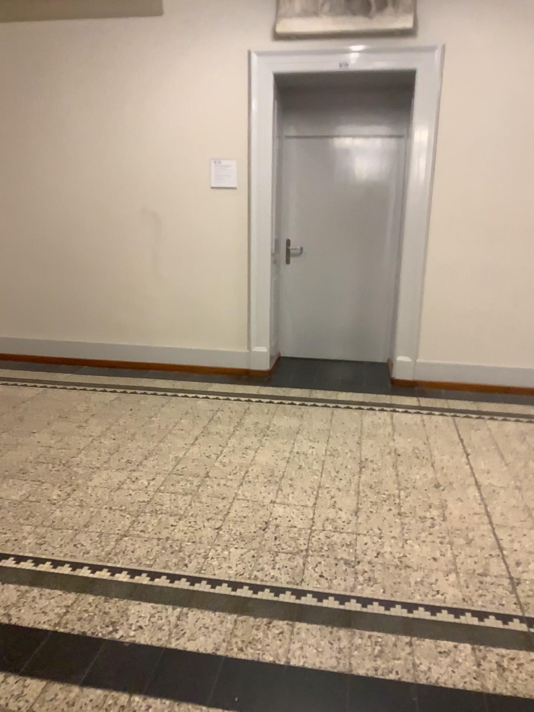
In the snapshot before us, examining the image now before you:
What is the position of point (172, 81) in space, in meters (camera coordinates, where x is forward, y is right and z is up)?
(4.54, -0.72, 2.07)

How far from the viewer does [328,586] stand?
87.5 inches

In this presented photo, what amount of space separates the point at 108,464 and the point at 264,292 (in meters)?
2.11

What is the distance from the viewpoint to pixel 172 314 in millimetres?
4980

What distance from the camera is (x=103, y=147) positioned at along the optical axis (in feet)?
15.7

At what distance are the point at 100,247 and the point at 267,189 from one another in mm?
1496

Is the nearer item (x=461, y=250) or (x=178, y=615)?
(x=178, y=615)

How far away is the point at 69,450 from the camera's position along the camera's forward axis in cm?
340

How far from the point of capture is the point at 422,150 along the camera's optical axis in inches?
171

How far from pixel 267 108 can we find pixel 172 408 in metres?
2.37

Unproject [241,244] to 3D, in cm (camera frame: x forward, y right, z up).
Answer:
(476, -19, 84)

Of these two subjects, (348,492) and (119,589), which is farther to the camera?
(348,492)

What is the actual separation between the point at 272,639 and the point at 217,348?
10.5 ft

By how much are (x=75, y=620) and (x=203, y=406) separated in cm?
224

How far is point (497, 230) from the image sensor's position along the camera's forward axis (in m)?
4.38

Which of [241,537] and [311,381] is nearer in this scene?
[241,537]

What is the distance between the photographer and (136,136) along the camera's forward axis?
4699 mm

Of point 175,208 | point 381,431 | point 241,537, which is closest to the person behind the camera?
point 241,537

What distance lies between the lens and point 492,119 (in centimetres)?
421

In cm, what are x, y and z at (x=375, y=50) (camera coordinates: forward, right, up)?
(418, 78, 212)

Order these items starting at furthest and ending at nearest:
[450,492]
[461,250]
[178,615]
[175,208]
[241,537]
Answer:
[175,208] > [461,250] > [450,492] > [241,537] > [178,615]

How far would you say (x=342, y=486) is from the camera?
3031 millimetres

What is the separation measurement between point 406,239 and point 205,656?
3.52 meters
